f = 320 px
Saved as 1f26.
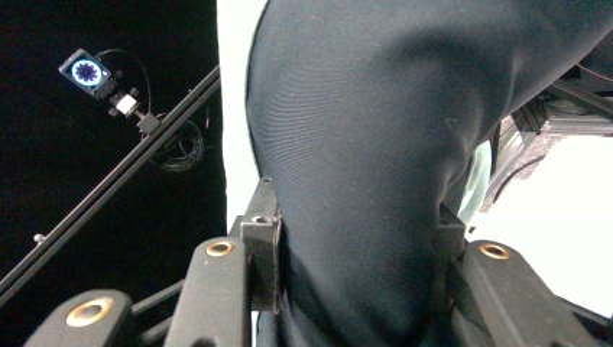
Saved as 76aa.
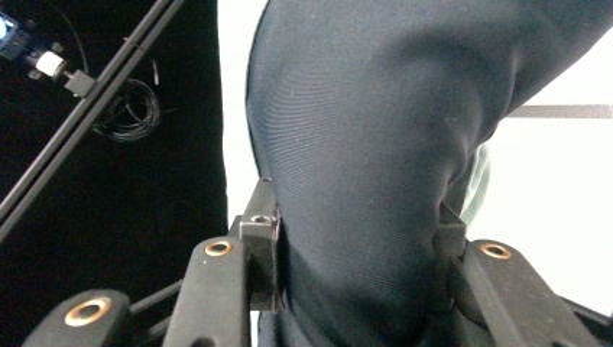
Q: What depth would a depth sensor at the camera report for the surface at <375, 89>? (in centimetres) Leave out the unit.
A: 6.1
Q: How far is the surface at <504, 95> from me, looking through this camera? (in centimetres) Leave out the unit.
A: 6.5
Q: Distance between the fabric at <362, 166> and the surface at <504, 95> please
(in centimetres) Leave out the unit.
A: 3.3
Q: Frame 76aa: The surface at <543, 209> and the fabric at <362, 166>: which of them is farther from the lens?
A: surface at <543, 209>
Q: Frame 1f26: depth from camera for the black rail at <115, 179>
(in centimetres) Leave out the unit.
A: 77.6
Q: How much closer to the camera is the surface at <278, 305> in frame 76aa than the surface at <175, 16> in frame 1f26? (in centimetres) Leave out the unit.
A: 69.6
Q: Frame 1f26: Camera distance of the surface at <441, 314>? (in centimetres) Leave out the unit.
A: 7.5
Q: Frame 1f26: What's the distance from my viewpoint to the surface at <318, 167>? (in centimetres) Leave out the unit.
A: 6.7
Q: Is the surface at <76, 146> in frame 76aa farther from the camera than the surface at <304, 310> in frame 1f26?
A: yep
